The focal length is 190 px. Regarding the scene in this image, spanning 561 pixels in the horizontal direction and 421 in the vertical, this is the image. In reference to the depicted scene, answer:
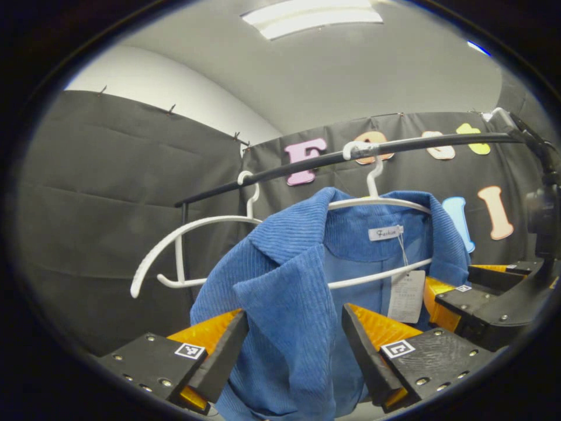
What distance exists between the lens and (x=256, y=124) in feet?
7.485

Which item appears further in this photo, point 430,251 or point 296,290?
point 430,251

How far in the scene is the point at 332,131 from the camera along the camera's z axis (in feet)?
3.601

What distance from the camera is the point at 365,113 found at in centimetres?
222.2

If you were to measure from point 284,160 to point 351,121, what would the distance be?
21.58 inches

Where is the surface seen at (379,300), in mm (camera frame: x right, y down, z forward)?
(127, 134, 194)

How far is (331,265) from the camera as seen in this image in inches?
8.11

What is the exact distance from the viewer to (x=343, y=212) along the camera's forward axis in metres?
0.221

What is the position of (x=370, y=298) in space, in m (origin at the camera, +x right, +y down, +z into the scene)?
(0.112, 0.128, 0.194)

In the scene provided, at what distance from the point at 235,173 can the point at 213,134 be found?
394 mm

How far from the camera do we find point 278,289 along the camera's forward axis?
13.4 cm

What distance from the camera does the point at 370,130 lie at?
973 millimetres

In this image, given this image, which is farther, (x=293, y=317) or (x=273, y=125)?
(x=273, y=125)

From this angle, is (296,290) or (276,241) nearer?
(296,290)

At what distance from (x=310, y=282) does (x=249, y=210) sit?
0.241 m

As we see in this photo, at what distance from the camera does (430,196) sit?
0.654 ft

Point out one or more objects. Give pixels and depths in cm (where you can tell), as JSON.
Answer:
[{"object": "blue jacket", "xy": [294, 292], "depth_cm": 12.7}, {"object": "empty hanger", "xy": [179, 254]}]

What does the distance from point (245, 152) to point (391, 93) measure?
2.136m
